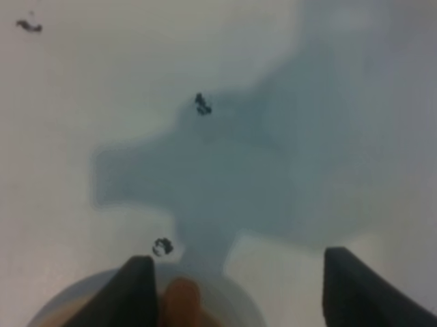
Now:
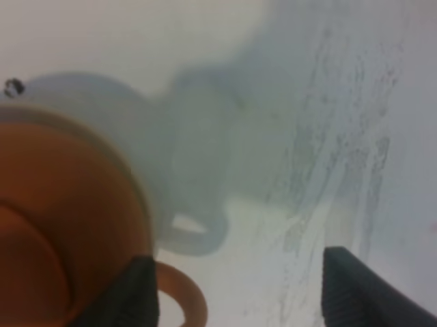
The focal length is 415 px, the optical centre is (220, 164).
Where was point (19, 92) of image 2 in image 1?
[167, 251]
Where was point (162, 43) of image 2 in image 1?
[311, 226]
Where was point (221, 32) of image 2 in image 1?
[370, 222]
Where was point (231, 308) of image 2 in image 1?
out of view
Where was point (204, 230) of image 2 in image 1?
out of view
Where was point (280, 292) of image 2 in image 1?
out of view
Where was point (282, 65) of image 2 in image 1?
[423, 262]
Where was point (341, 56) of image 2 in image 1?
out of view
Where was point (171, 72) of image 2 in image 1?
[314, 254]
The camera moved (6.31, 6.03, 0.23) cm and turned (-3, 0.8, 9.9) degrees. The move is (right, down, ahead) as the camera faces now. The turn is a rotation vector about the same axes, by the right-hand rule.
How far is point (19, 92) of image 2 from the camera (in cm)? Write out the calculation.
Same point in image 1: (167, 251)
Lens distortion: small
With the camera's turn undone = (167, 251) rotated by (3, -0.8, -9.9) degrees = (175, 237)
Disparity in x = 175 - 19 = 156 px
Pixels from centre = 175 - 220 = -45 px
Depth = (focal length * move right - pixels from centre * move ahead) / disparity = (415 * 6.31 - (-45) * 0.23) / 156 = (2618.65 - (-10.35)) / 156 = 2629 / 156 = 16.9 cm
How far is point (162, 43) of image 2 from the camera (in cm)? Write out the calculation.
Same point in image 1: (311, 226)
Lens distortion: small
With the camera's turn undone = (311, 226) rotated by (3, -0.8, -9.9) degrees = (312, 188)
Disparity in x = 312 - 162 = 150 px
Pixels from centre = 312 - 220 = 92 px
Depth = (focal length * move right - pixels from centre * move ahead) / disparity = (415 * 6.31 - 92 * 0.23) / 150 = (2618.65 - 21.16) / 150 = 2597.49 / 150 = 17.3 cm
